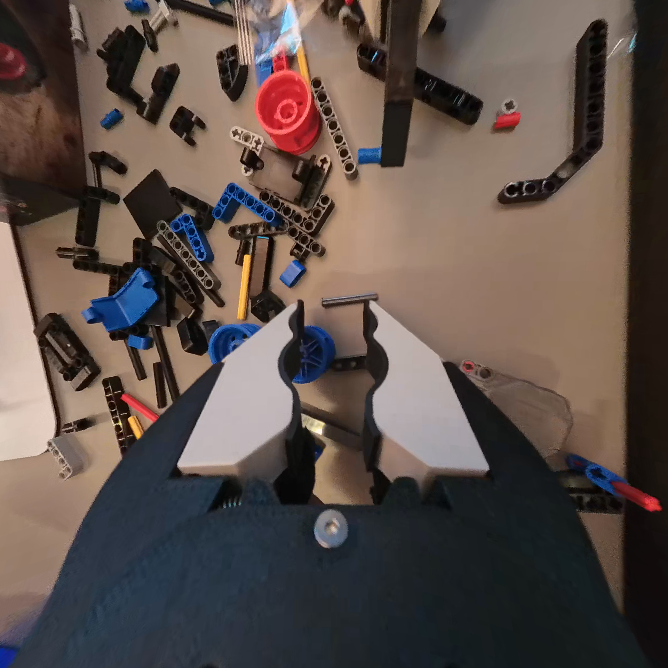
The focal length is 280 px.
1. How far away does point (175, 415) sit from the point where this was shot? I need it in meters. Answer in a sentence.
Point (175, 415) sits 0.075 meters from the camera.
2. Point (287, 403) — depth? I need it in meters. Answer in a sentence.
The camera sees point (287, 403) at a depth of 0.079 meters.
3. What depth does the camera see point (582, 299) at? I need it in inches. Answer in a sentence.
Relative to the camera, point (582, 299) sits at a depth of 5.3 inches.
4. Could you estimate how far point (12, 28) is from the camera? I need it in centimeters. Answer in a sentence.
From the lens, point (12, 28) is about 15.8 centimeters away.
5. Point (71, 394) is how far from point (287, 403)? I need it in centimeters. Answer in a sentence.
Measured in 3D, the distance from point (287, 403) to point (71, 394) is 22.8 centimeters.
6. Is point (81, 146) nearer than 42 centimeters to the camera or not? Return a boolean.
true
